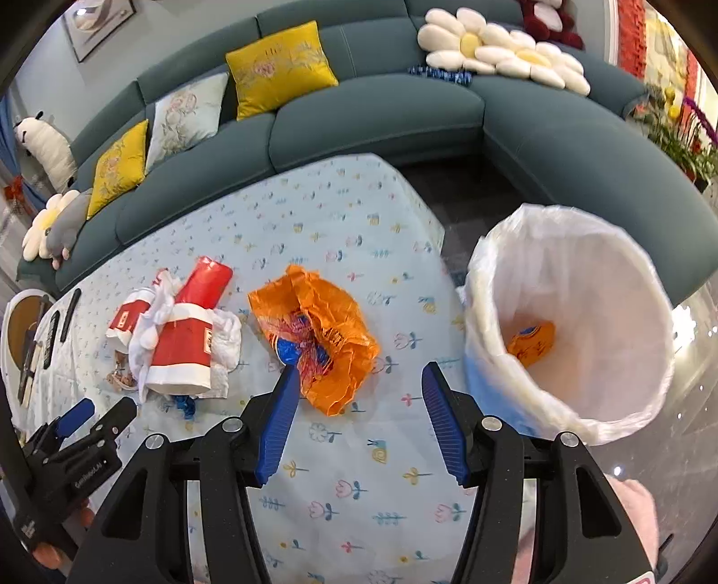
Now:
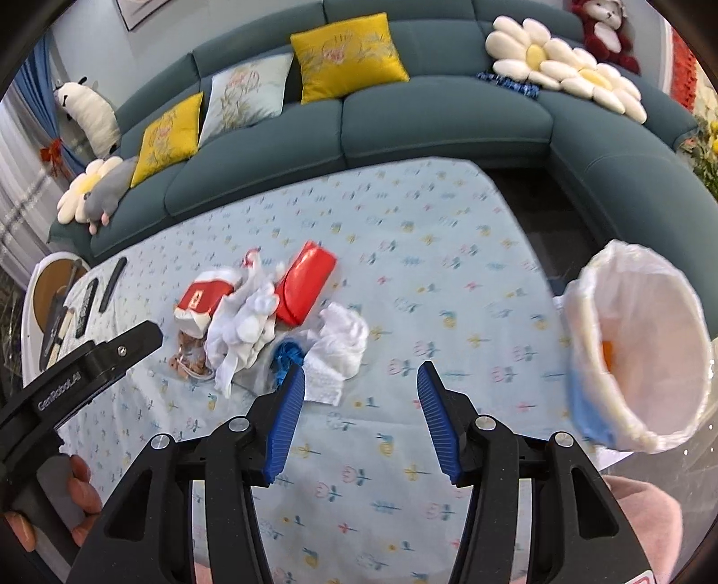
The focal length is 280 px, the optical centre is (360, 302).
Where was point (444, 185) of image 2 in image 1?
[341, 181]
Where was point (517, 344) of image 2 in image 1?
[400, 331]
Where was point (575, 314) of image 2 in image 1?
[469, 292]
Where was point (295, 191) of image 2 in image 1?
[211, 209]
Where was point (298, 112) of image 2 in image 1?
[231, 130]
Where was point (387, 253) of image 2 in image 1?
[277, 255]
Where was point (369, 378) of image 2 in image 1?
[251, 377]
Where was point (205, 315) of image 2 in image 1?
[127, 332]
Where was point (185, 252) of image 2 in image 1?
[123, 278]
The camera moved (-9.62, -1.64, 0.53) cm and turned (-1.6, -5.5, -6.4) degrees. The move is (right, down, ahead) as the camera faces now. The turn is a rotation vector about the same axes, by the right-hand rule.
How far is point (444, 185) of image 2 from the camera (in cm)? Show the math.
Same point in image 1: (341, 181)
Lens distortion: too large to triangulate
Estimated depth ~ 38.3 cm
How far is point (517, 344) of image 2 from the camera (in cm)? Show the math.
Same point in image 1: (400, 331)
Lens distortion: too large to triangulate
Estimated depth ~ 23.9 cm
